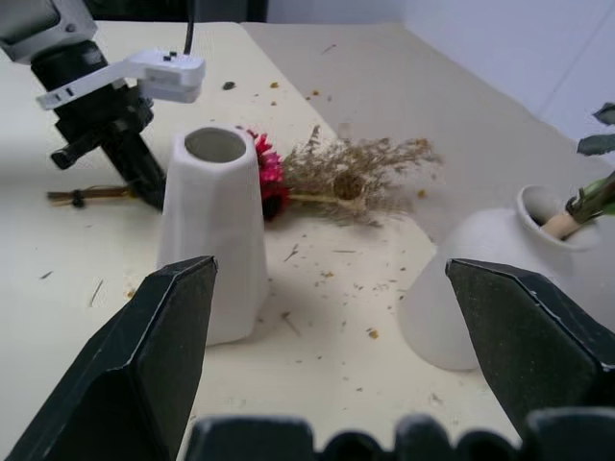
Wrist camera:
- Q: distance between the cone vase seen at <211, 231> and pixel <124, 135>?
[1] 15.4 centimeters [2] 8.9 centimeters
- [1] 15.4 centimeters
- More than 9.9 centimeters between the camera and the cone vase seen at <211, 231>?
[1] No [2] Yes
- [2] Yes
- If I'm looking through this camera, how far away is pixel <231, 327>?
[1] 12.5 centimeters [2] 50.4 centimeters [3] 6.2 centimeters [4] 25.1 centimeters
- [4] 25.1 centimeters
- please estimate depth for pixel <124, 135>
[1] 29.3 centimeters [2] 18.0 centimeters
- [1] 29.3 centimeters
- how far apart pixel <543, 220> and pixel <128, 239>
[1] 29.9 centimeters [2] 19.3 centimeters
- [1] 29.9 centimeters
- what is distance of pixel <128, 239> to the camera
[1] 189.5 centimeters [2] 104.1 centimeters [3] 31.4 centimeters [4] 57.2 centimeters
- [3] 31.4 centimeters
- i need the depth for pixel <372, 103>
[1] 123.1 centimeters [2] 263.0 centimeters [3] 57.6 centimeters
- [3] 57.6 centimeters
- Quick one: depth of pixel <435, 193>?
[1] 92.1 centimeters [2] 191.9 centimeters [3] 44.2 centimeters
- [3] 44.2 centimeters
